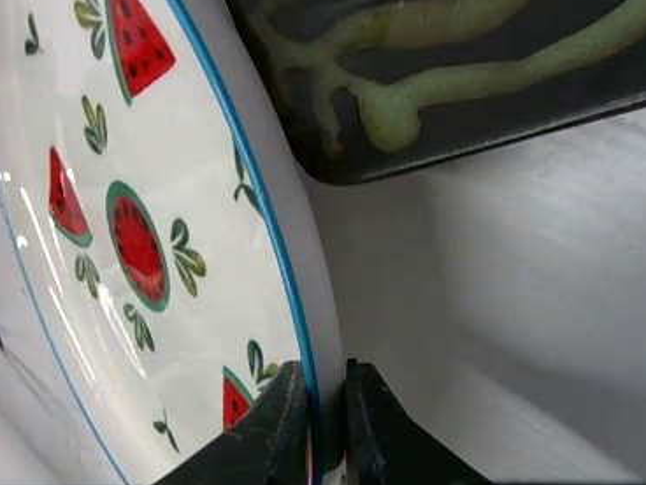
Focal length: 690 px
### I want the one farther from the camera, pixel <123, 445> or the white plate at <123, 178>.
pixel <123, 445>

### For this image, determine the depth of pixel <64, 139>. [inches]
9.6 inches

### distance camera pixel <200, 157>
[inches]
7.1 inches

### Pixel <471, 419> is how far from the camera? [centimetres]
15.8 centimetres

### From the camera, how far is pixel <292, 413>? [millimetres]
110 millimetres

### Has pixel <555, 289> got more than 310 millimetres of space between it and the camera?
nope

